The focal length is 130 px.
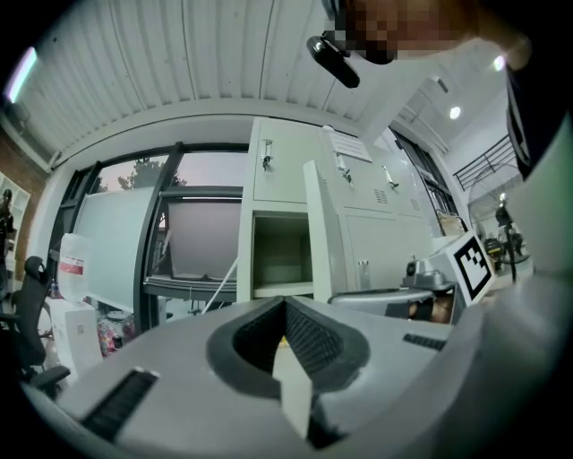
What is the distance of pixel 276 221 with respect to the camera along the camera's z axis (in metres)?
0.43

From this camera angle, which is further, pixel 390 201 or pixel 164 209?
pixel 164 209

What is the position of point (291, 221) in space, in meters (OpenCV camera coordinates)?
(0.017, -0.026, 0.435)

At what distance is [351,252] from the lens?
14.75 inches

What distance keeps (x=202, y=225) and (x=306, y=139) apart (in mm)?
1078

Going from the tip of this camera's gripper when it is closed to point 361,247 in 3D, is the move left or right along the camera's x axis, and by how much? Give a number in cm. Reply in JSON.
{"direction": "right", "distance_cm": 22.5}

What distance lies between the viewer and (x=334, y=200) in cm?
42.1

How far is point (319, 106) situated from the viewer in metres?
1.21

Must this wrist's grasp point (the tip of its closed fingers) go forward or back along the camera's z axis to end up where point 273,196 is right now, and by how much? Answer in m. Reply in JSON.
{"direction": "forward", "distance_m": 0.270}

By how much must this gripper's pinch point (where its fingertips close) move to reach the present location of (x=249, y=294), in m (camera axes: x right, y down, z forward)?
(-0.092, 0.094, 0.175)

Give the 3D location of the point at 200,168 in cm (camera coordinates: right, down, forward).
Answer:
(-92.1, -66.0, 124.8)

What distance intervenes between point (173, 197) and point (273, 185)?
3.905ft

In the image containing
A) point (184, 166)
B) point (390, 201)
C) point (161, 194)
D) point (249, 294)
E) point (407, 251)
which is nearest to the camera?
point (249, 294)

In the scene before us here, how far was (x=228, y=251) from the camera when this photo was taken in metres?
1.10

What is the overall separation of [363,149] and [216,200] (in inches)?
47.33

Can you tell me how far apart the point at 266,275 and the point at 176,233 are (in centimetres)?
98.8

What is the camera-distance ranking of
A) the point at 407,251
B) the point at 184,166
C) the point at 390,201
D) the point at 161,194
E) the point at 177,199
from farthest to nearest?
the point at 184,166 > the point at 177,199 > the point at 161,194 > the point at 390,201 > the point at 407,251

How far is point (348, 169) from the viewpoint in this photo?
17.47 inches

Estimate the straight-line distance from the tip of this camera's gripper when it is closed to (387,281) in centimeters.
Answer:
43.2

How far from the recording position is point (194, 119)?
3.244 ft

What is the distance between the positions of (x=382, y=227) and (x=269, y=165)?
457 mm

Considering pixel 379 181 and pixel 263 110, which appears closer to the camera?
pixel 379 181

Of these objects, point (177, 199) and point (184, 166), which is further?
point (184, 166)

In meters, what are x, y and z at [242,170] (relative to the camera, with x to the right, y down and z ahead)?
(-0.466, -0.628, 1.327)

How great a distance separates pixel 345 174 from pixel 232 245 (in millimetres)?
999

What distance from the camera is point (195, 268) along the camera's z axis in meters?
1.03

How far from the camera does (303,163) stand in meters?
0.45
